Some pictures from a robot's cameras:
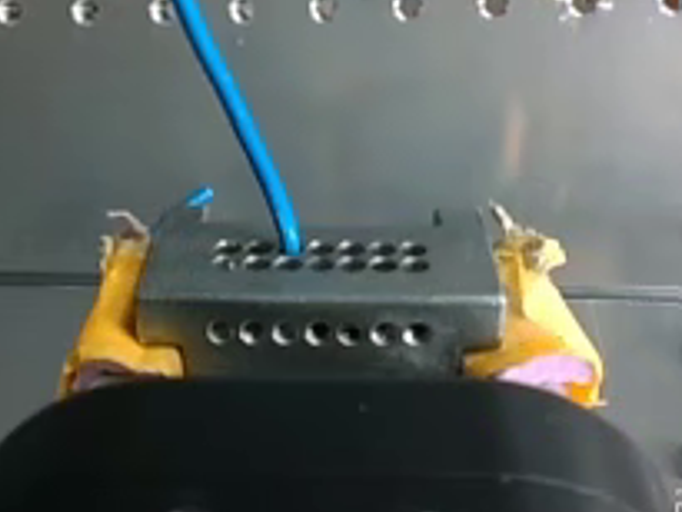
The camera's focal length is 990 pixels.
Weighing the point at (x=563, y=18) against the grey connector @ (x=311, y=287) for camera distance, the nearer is the grey connector @ (x=311, y=287).
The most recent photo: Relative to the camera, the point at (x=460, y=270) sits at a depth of 12.3 centimetres.
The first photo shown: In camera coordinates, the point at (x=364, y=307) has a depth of 11.8 centimetres.
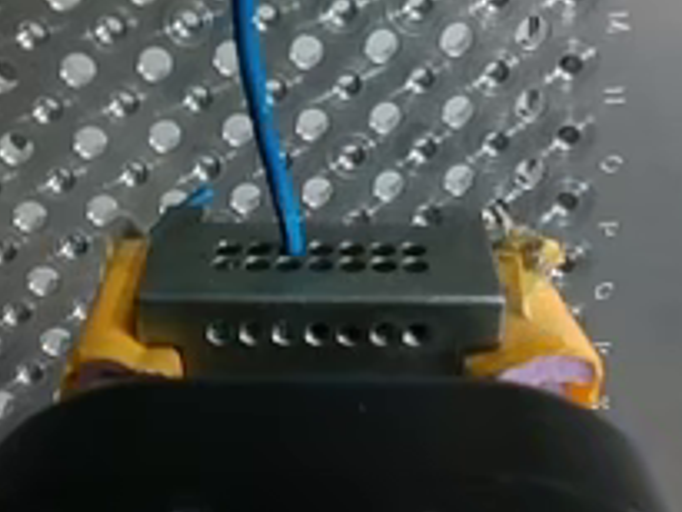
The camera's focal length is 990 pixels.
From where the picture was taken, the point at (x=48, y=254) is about 28.2 centimetres away.
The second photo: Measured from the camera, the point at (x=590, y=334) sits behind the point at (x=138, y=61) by 4.9 centimetres.
